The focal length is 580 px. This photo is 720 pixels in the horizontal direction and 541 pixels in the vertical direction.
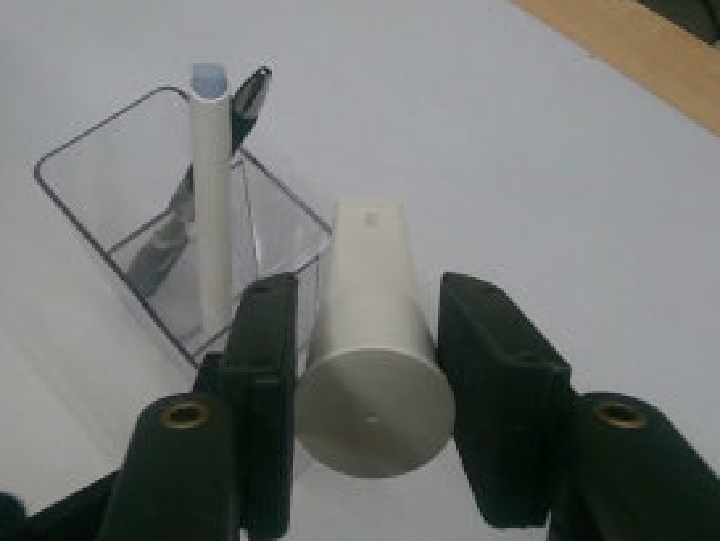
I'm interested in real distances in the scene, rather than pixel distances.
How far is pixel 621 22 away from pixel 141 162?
0.38 meters

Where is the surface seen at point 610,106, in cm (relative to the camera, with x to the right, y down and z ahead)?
(15.5, -10.2, 37.5)

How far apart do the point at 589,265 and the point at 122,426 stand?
0.25m

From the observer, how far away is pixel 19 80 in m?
0.34

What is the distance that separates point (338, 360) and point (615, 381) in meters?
0.24

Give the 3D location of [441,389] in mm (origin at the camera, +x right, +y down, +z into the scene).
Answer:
(12, 18, 88)

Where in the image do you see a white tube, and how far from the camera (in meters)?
(370, 352), 0.083 meters

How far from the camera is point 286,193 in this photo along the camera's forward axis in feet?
0.64

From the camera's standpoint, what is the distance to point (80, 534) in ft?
0.19

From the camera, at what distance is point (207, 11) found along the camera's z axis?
38.1 cm

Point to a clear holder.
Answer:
[170,252]

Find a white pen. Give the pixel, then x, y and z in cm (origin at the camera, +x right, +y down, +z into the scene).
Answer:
(207,193), at (-5.1, -2.5, 18.8)

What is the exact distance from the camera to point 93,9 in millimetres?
371

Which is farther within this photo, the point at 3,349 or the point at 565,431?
the point at 3,349

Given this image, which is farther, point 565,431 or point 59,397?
point 59,397

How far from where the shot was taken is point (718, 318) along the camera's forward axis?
1.019ft

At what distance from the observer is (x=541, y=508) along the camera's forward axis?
7.7cm

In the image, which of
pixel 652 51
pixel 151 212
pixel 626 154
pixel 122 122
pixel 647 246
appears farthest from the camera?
pixel 652 51

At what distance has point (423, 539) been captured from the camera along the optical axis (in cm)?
24.2

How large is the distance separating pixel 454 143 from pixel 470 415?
28.4cm
